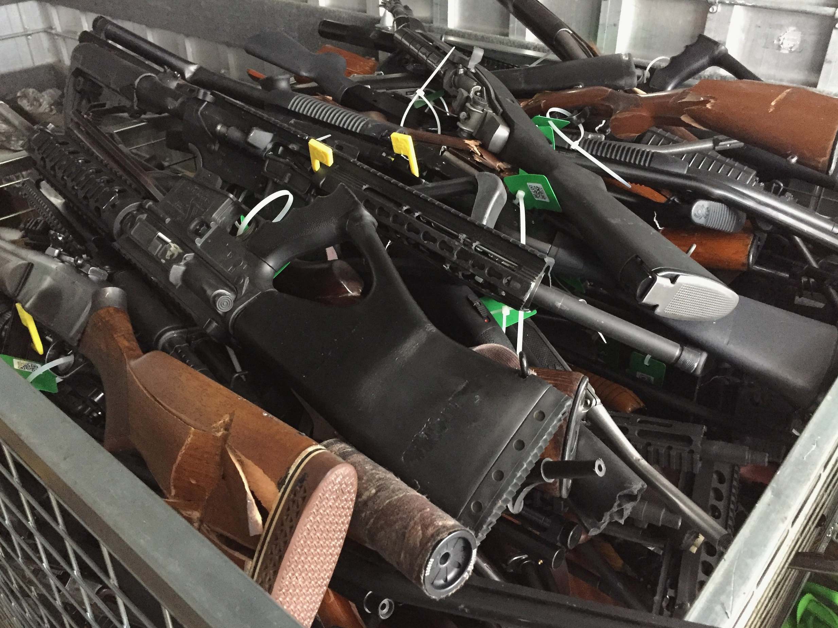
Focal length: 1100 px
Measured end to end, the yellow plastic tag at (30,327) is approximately 0.07 meters.
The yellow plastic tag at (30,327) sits 1.27 meters from the camera.
